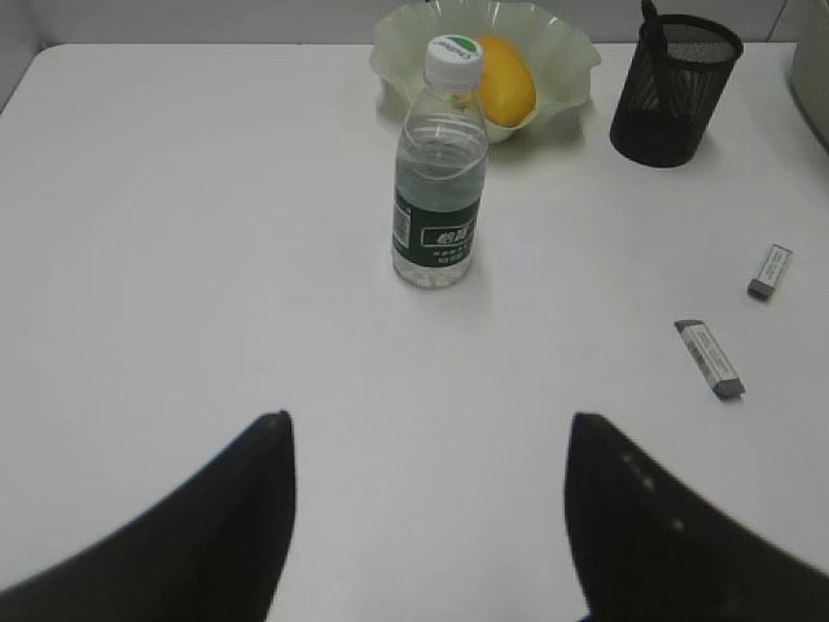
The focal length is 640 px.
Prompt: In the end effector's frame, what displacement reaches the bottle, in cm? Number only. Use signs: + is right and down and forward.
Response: (1.2, -1.7, 28.3)

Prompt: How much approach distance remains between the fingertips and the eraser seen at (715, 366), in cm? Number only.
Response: 27.4

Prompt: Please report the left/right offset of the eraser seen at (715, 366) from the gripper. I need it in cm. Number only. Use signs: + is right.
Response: 19.1

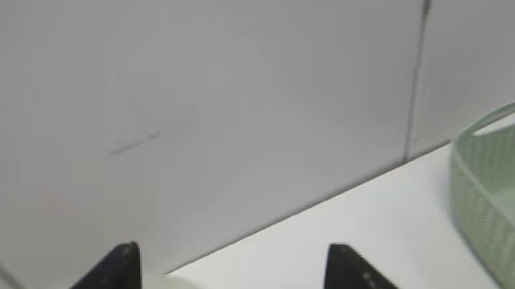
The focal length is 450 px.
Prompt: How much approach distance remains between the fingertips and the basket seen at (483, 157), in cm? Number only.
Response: 28.7

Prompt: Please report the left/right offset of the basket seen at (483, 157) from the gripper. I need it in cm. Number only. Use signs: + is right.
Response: 23.3

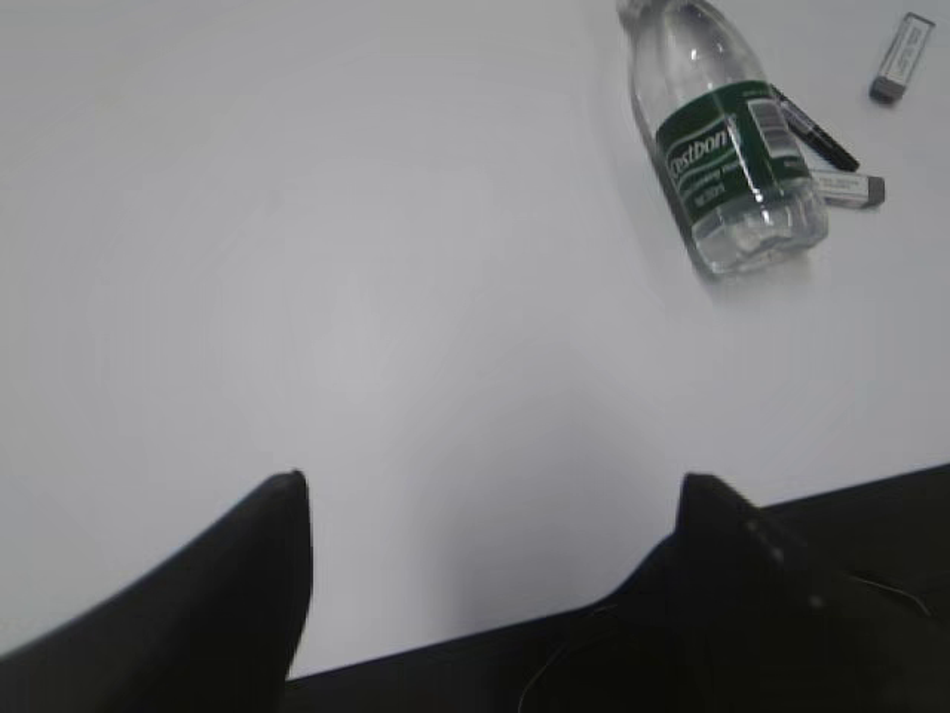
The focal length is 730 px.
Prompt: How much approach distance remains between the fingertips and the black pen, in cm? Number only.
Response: 30.8

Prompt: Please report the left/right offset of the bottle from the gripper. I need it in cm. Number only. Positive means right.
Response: 11.0

